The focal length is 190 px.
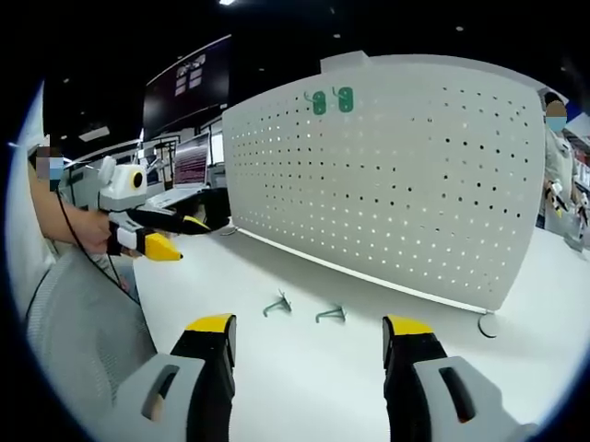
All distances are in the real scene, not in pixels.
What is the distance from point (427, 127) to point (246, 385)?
1.304 feet

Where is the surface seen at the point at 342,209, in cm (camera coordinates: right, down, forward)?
(6.3, -2.9, 33.4)

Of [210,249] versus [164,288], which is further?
[210,249]

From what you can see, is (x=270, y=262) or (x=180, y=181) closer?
(x=270, y=262)

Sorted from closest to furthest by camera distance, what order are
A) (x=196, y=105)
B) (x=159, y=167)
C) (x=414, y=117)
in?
1. (x=414, y=117)
2. (x=196, y=105)
3. (x=159, y=167)

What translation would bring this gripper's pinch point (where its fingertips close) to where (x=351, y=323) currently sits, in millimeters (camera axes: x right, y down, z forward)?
(55, 87, 126)

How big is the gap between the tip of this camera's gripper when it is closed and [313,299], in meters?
0.193

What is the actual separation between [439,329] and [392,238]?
6.63 inches

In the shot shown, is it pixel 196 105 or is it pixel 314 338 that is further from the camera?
pixel 196 105

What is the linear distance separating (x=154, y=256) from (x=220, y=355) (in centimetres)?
17.4

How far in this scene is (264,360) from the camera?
0.653 ft

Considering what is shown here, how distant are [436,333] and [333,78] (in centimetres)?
43.1

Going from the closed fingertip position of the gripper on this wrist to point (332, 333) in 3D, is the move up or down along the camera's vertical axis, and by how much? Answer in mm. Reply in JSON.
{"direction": "down", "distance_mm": 94}

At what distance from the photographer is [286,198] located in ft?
1.352

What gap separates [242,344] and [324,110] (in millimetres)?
382

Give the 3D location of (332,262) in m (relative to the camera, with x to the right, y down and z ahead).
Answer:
(0.053, 0.074, 0.390)

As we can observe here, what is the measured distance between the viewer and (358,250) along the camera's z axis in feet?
1.120

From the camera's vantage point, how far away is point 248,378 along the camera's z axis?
171mm

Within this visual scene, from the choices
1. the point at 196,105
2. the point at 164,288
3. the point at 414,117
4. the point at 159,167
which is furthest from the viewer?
the point at 159,167

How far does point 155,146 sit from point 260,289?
18.440ft

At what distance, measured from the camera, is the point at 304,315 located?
0.276m

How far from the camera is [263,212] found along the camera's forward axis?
477 mm

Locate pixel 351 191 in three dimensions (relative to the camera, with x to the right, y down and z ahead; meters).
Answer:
(0.075, -0.057, 0.312)

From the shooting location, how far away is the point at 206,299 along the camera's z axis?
30.1 centimetres

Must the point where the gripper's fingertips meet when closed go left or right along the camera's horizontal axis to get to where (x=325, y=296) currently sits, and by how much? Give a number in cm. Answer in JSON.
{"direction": "right", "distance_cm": 2.2}

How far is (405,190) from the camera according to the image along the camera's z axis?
255 mm

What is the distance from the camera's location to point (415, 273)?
28.3cm
